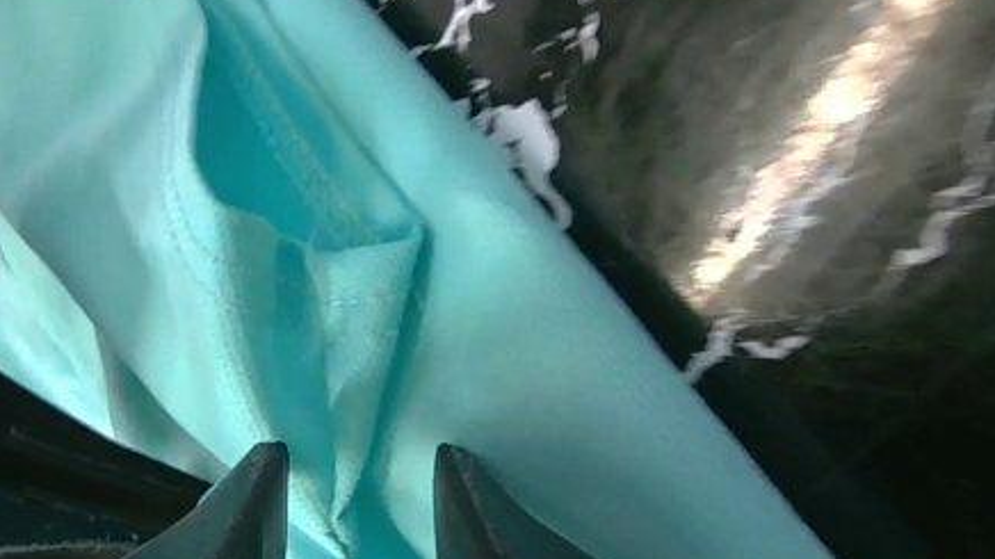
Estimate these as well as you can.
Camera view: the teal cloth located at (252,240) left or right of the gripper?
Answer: left
